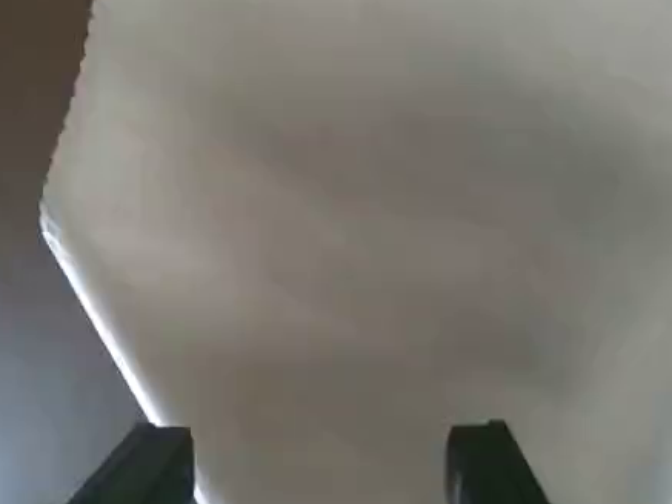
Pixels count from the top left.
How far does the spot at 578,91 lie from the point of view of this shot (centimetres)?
~15.9 cm.
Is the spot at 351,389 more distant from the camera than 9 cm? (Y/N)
Y.
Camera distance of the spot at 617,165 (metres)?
~0.162 m.
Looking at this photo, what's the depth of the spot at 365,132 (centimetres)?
~18.2 cm.
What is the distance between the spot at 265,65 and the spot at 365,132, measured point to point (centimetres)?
~3.7 cm.
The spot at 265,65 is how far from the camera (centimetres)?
~18.4 cm.
